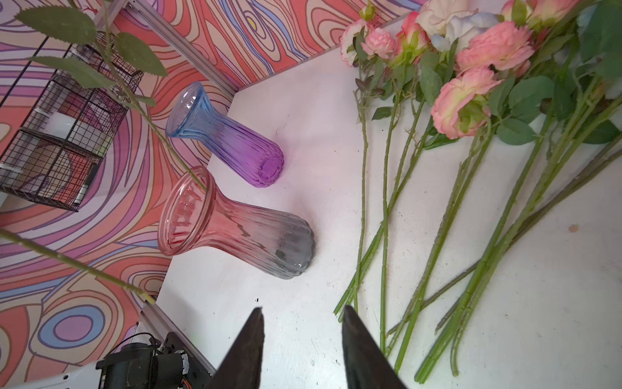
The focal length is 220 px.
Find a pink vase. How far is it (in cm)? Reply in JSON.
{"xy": [266, 237], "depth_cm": 30.0}
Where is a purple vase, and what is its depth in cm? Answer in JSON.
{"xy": [251, 154], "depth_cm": 43.4}
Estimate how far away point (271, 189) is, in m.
0.50
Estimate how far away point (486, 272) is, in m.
0.22
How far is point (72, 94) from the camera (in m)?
0.52
